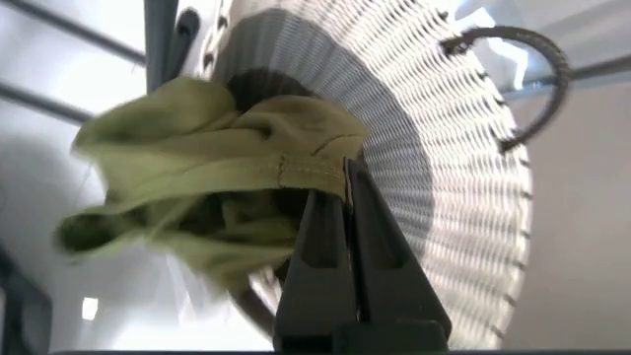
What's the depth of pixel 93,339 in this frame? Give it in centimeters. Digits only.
56.4
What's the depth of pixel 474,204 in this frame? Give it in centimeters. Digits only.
43.8
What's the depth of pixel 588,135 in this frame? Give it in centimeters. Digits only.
81.6
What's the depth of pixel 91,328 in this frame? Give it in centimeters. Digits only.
56.2
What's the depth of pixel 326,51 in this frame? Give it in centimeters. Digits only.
48.0
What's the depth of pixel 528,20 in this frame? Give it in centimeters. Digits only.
94.4
